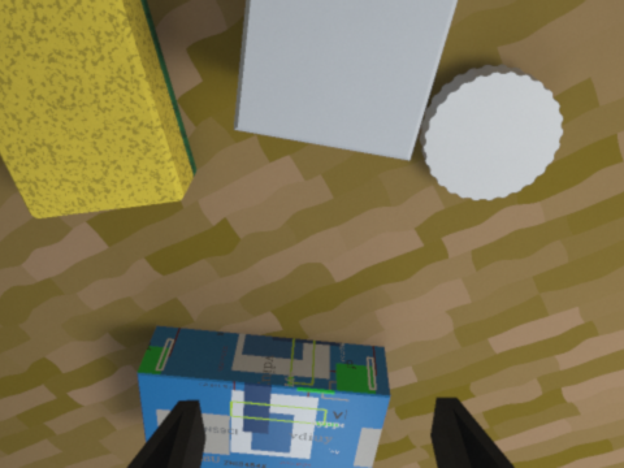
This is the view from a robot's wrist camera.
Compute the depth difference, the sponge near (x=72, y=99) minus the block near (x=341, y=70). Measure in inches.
1.5 inches
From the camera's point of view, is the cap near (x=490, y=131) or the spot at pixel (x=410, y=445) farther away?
the spot at pixel (x=410, y=445)
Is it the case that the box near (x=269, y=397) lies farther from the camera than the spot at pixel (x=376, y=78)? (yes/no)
yes
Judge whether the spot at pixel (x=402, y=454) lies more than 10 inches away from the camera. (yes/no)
yes
